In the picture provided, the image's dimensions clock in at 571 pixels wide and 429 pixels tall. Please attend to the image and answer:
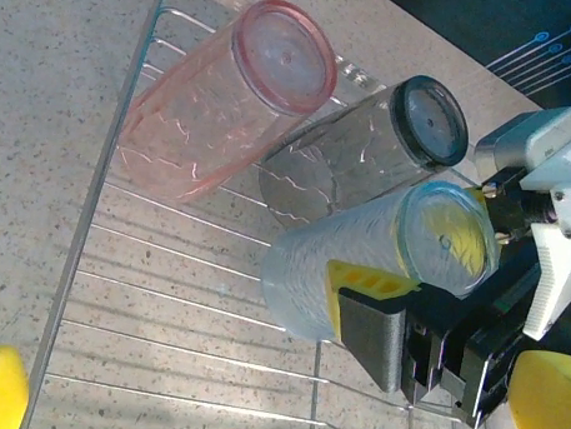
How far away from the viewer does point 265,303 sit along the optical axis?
0.388 metres

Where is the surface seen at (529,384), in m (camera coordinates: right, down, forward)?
(0.044, 0.031, 0.091)

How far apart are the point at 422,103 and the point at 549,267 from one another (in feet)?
0.468

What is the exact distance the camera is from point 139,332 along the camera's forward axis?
1.061ft

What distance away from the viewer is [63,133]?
32.4cm

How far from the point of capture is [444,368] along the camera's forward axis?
21.0cm

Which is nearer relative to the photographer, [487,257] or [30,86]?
[487,257]

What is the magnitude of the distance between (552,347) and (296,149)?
0.212m

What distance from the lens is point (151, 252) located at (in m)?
0.343

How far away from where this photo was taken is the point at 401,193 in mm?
256

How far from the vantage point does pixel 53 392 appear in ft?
0.927

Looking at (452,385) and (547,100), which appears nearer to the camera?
(452,385)

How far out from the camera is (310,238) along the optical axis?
1.012 ft

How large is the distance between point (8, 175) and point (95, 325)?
0.110 metres

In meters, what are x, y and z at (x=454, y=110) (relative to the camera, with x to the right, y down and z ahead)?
(0.106, -0.065, 0.310)

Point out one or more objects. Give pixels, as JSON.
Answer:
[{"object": "clear cup", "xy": [371, 254]}]

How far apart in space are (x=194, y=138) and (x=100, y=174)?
54mm

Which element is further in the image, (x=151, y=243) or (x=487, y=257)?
(x=151, y=243)
